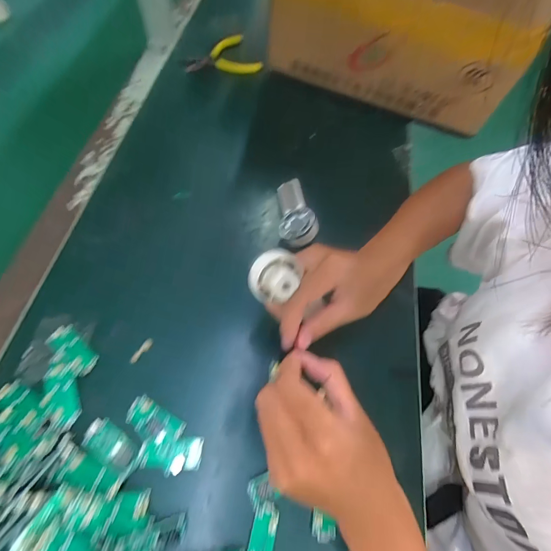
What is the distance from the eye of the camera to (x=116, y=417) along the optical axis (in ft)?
0.96

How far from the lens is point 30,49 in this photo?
533 mm

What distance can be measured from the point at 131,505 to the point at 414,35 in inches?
24.51

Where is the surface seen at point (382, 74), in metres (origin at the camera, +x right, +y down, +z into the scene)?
(0.160, -0.301, 0.476)

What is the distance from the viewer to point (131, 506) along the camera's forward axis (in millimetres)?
245

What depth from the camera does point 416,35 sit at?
17.26 inches

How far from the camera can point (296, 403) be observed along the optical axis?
197mm

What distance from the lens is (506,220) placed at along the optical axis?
295mm

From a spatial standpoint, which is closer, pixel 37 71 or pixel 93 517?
pixel 93 517

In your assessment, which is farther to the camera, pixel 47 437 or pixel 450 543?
pixel 450 543

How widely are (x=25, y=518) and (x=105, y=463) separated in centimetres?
5.6

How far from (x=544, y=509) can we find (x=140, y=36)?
71.9 cm

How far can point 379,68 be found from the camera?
18.27 inches

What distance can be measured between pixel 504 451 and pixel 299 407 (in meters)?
0.18

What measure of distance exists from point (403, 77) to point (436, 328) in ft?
1.25

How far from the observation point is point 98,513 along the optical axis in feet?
0.76

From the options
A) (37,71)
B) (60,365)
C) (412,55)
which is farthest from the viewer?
(37,71)

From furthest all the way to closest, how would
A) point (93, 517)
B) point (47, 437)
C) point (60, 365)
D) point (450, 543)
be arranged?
1. point (450, 543)
2. point (60, 365)
3. point (47, 437)
4. point (93, 517)

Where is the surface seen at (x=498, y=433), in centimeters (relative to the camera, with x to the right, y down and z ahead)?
(18.1, 12.8, 25.8)

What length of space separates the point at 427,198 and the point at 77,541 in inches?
18.06

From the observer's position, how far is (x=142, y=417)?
275 millimetres

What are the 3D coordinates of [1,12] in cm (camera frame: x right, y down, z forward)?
(-44.0, -42.3, 50.9)

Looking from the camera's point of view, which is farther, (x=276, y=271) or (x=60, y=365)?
(x=60, y=365)
